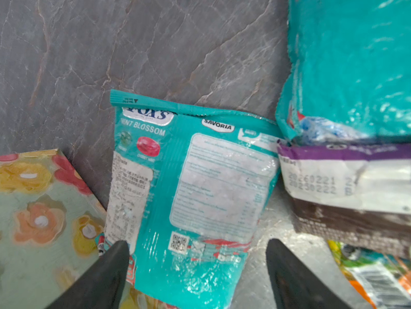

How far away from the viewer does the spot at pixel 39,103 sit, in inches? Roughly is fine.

The spot at pixel 39,103 sits about 8in away.

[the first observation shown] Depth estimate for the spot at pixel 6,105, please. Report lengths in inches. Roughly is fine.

That's 9in.

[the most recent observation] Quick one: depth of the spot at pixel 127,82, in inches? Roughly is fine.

Estimated at 6in.

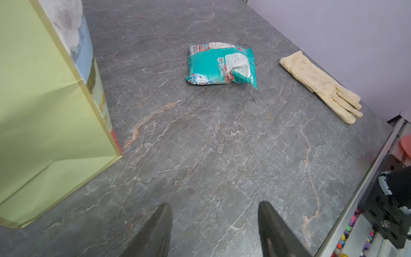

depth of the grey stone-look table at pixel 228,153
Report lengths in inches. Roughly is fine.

11in, roughly.

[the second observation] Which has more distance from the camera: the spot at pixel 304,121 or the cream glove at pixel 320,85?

The farther one is the cream glove at pixel 320,85.

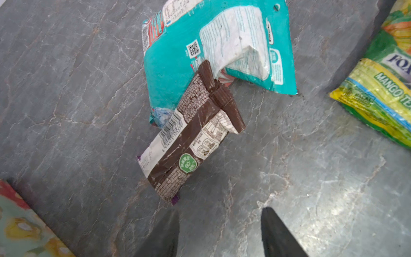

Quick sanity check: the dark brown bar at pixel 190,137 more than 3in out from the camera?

Yes

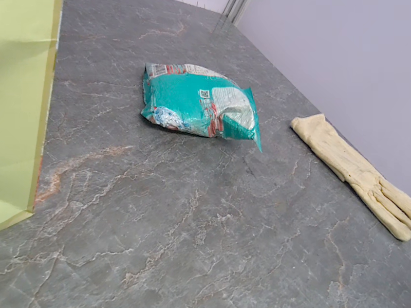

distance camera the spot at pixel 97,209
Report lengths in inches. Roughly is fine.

I'd estimate 10in.

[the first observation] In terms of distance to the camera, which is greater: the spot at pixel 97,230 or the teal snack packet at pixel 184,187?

The spot at pixel 97,230, I'd say.

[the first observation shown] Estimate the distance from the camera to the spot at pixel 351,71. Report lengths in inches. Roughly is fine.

3in from the camera.

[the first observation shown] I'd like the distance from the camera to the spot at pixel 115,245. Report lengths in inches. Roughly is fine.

I'd say 3in.

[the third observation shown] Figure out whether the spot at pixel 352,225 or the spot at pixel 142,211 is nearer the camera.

The spot at pixel 352,225 is nearer.

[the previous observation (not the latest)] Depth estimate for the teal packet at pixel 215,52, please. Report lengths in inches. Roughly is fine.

It's 5in away.

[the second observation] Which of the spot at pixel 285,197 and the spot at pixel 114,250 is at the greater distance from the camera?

I'd go with the spot at pixel 285,197.

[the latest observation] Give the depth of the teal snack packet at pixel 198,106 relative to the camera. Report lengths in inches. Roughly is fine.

16in or so.

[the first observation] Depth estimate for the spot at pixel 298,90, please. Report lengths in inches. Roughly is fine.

Looks like 4in.

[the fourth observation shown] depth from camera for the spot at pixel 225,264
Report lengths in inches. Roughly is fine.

12in.

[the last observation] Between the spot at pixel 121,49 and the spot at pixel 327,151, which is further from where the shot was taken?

The spot at pixel 327,151 is further away.

